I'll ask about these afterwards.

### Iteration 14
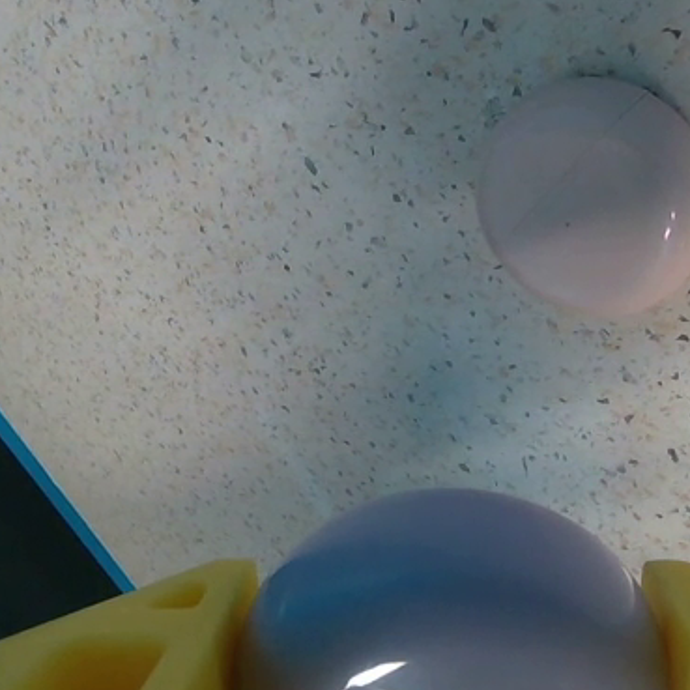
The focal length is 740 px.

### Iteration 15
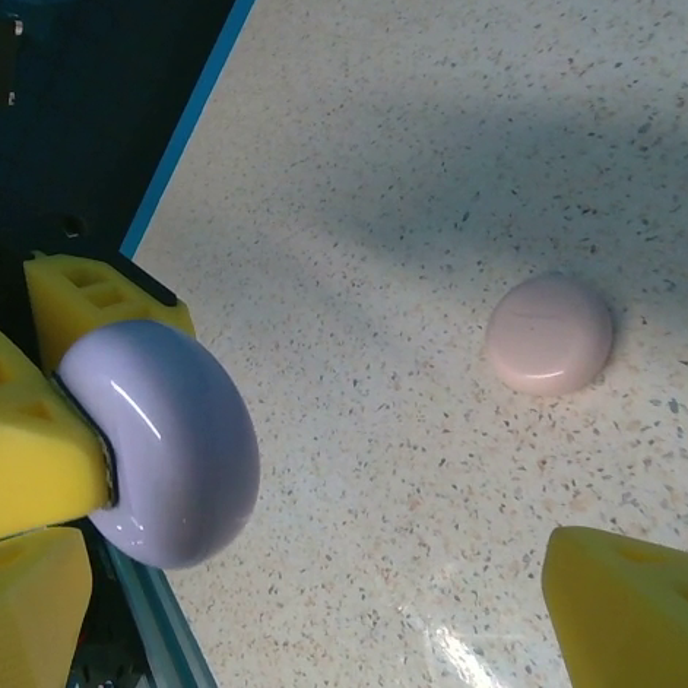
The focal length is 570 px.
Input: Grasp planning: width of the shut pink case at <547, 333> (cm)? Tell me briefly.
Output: Roughly 4.8 cm.
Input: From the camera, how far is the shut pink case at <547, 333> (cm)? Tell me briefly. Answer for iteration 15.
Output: Maybe 22.0 cm.
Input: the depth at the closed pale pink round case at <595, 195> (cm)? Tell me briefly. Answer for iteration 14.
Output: Around 13.8 cm.
